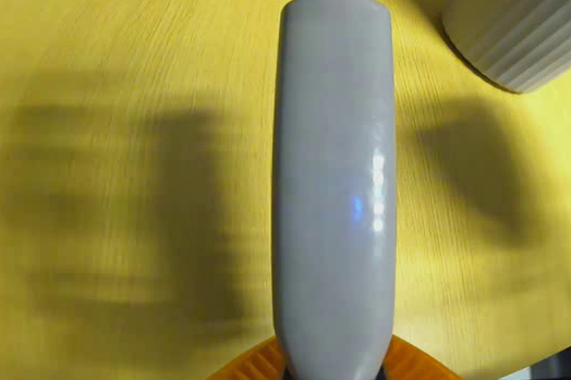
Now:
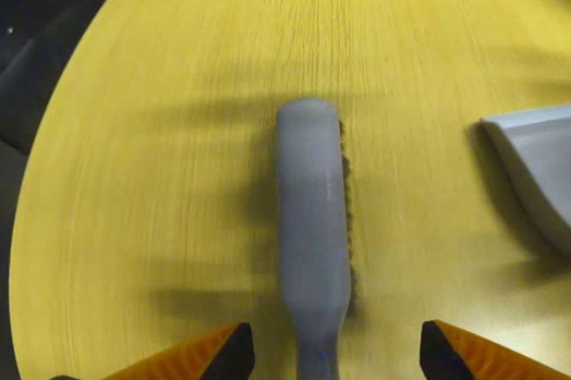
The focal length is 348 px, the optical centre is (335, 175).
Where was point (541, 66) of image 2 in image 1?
hidden
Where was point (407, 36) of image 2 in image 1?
[239, 23]
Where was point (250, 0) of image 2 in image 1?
out of view
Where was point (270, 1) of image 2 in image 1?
out of view
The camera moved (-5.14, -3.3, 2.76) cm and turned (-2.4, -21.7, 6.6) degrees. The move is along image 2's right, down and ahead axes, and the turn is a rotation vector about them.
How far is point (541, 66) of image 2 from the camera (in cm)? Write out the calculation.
In image 1: hidden, so can't triangulate
Depth by eye ≈ 22.9 cm
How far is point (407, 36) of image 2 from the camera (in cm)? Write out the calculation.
In image 1: (239, 23)
Lens distortion: too large to triangulate
Depth by eye ≈ 24.3 cm
